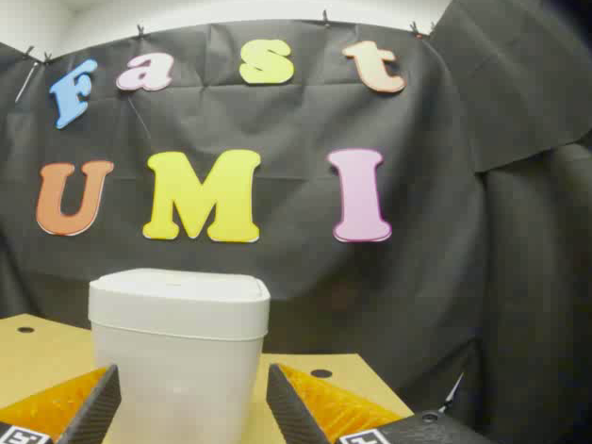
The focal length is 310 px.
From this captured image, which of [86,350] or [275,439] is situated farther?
[86,350]

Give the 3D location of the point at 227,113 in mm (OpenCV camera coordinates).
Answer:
(-198, -400, 901)

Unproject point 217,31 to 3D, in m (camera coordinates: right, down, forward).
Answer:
(-0.232, -0.879, 0.959)

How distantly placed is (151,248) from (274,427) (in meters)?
0.658

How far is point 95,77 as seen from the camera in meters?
0.888

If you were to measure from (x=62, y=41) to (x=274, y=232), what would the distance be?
66.27 inches

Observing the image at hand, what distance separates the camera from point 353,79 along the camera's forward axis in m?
0.922

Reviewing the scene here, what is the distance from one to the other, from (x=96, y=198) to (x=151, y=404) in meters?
0.812

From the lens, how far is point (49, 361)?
1.456 ft

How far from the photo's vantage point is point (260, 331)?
29.0cm

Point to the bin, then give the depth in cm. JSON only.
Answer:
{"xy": [178, 362], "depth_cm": 25.8}

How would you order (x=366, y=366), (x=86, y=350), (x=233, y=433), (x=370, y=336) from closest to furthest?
1. (x=233, y=433)
2. (x=86, y=350)
3. (x=366, y=366)
4. (x=370, y=336)

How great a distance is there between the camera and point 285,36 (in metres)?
0.971

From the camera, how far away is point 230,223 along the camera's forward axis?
84.3 centimetres

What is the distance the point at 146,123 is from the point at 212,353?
0.902m

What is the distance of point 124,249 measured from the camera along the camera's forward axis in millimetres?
795

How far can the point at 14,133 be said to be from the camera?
2.508ft
